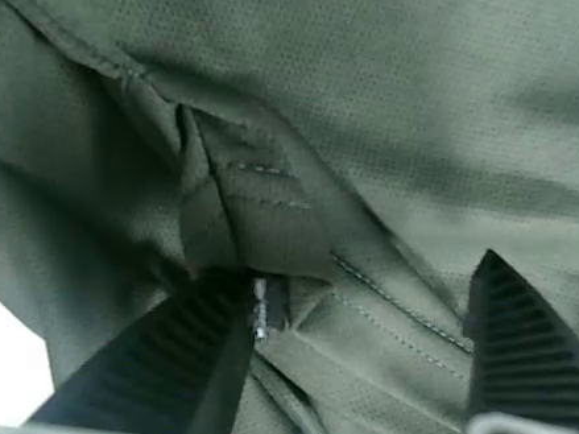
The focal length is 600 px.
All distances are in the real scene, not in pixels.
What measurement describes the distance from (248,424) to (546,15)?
118 millimetres

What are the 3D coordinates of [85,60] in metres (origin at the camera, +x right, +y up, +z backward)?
(-0.041, 0.031, -0.118)

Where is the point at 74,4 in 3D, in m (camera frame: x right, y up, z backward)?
(-0.042, 0.042, -0.115)

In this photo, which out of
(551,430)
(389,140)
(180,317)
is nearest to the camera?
(551,430)

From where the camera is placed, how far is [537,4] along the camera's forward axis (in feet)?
0.434

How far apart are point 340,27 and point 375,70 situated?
0.040 feet

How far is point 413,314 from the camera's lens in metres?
0.145

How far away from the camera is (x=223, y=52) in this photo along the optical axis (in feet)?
0.407

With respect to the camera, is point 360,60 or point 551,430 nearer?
point 551,430

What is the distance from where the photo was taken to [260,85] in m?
0.127

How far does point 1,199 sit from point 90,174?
17mm

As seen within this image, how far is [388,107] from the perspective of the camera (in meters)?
0.132

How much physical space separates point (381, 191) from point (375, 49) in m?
0.032

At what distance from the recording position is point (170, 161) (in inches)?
5.03

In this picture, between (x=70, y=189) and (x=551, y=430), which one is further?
(x=70, y=189)

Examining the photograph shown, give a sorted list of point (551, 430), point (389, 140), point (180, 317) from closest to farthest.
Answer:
point (551, 430)
point (180, 317)
point (389, 140)

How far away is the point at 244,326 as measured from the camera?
117 mm

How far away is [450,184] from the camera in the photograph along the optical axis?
5.46 inches

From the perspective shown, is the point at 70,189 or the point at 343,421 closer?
the point at 70,189

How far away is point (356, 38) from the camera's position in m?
0.128

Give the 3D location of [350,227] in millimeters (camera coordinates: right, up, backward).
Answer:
(14, -2, -138)

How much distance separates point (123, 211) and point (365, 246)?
5.5 cm

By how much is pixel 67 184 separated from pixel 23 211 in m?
0.010
